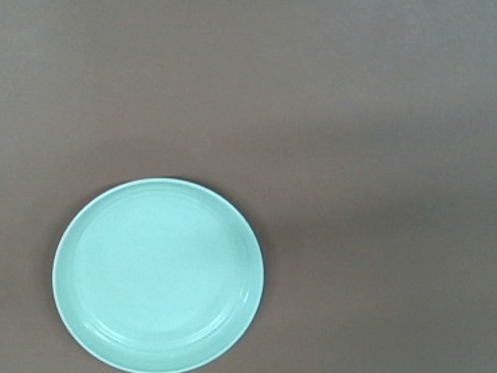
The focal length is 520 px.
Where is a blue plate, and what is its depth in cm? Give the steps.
Pixel: (157, 271)
Endpoints: (52, 277), (263, 277)
Span in the image = 263 - 52 = 211 px
Real span ≈ 19.8 cm
Depth = focal length · real span / span in the image = 520 · 19.8 / 211 = 48.8 cm
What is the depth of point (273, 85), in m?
0.47
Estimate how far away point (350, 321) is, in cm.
53.4
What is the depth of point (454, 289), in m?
0.53
